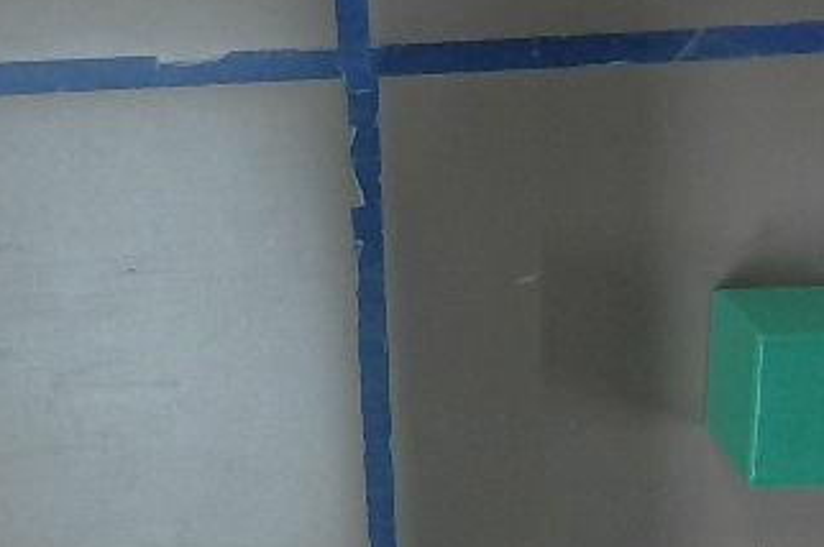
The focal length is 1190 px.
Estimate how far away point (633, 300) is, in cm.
39.5
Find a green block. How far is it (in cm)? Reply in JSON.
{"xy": [815, 366], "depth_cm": 34.8}
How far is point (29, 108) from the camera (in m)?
0.38
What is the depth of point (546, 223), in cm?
38.7
